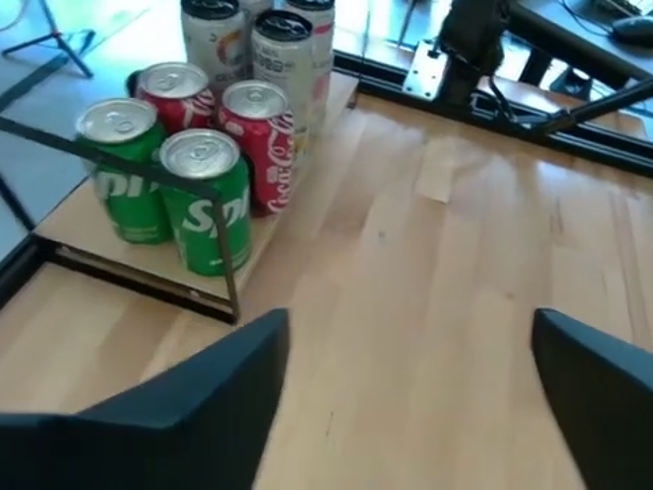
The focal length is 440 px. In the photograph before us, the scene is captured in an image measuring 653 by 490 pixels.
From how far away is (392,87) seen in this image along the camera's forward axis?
685 millimetres

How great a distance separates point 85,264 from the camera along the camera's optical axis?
0.461m

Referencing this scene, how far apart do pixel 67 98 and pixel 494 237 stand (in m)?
2.039

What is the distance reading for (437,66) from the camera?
732mm

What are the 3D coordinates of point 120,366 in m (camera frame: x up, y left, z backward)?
(-0.107, 0.179, -0.400)

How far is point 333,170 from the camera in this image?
58.0 centimetres

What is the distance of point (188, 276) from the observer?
16.02 inches

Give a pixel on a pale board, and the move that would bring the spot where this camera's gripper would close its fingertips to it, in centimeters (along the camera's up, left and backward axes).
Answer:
(71, 236), offset (2.8, 25.4, -31.8)

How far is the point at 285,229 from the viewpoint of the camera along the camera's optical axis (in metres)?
0.512

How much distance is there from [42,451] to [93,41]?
105.53 inches

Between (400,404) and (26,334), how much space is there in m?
0.339

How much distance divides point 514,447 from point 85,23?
274.0 cm

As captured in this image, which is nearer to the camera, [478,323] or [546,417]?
[546,417]

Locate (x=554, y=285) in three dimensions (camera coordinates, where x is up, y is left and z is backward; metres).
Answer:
(-0.048, -0.271, -0.498)

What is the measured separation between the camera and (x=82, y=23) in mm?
2347

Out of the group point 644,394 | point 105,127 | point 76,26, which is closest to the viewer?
point 644,394

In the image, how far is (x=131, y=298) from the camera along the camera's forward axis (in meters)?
0.442

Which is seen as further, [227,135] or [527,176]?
[527,176]
